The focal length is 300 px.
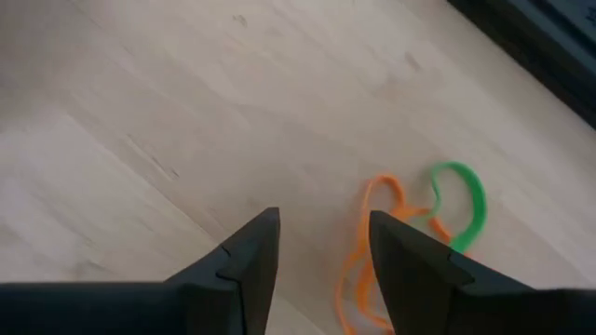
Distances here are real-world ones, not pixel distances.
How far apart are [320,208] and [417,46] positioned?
0.289 feet

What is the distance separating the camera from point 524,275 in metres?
0.133

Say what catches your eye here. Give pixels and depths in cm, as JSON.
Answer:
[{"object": "table", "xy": [140, 111], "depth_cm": 12.5}]

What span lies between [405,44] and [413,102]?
0.028 metres

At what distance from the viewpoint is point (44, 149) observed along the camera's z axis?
4.73 inches

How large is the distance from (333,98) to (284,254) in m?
0.071

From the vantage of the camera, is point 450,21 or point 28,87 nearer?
point 28,87

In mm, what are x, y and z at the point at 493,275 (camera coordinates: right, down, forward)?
(41, 22, 63)

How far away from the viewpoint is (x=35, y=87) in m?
0.122

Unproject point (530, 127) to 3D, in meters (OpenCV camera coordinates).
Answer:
(0.109, -0.020, 0.142)

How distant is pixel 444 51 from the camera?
0.465 feet

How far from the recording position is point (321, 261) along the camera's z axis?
0.413 ft

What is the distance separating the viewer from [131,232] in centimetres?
12.0

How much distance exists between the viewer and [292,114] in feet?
0.432

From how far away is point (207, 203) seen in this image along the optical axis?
4.89 inches

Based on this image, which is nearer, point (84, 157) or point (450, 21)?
point (84, 157)

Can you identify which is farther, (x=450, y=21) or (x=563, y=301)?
(x=450, y=21)

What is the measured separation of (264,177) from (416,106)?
3.00 inches
